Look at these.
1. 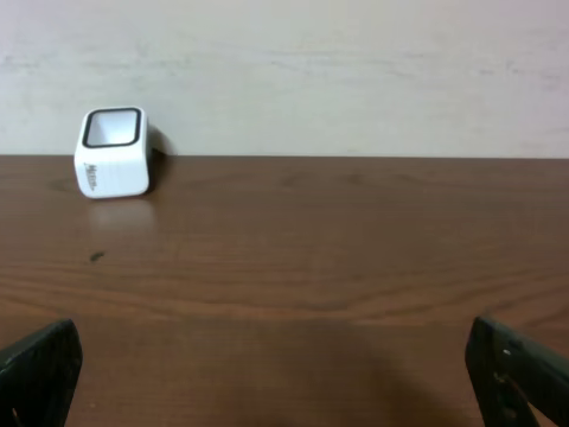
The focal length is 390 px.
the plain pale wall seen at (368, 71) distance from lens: 55.0 cm.
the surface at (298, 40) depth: 53.0 cm.
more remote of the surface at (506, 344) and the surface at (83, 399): The surface at (83, 399).
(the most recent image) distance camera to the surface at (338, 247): 41.0 cm.
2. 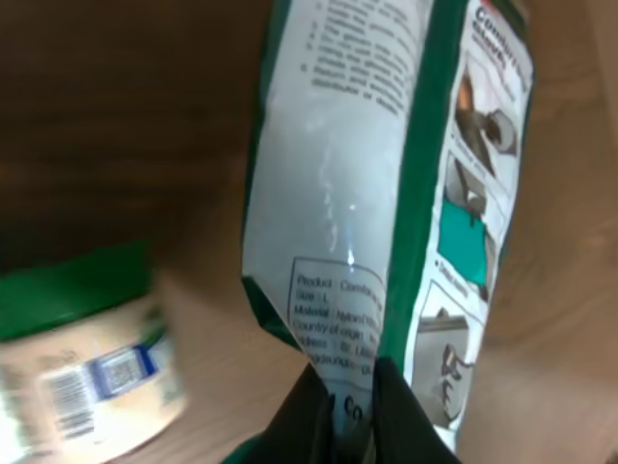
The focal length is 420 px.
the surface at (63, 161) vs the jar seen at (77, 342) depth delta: 6.1 cm.
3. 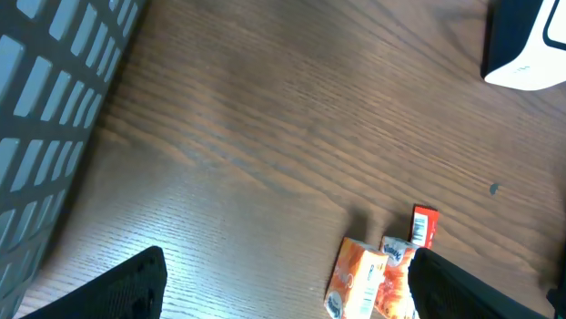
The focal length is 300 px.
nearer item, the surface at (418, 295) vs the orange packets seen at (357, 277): The surface at (418, 295).
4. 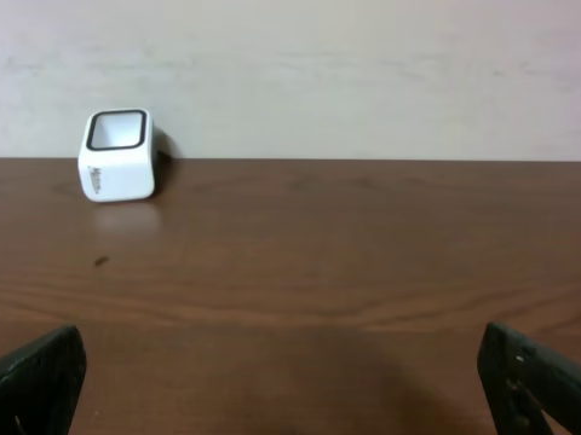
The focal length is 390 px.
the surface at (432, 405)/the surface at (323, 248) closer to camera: The surface at (432, 405).
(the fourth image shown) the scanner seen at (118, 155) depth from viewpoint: 47.1 cm.
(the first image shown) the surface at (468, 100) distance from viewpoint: 57.0 cm.
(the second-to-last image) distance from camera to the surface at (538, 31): 28.6 cm.
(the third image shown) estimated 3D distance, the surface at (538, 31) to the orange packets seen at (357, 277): 29.7 cm.
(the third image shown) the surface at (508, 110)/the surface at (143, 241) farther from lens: The surface at (508, 110).
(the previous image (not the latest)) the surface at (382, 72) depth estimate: 31.9 cm.
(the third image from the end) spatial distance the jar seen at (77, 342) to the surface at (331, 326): 12.9 cm.
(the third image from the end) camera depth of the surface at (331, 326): 8.4 cm.
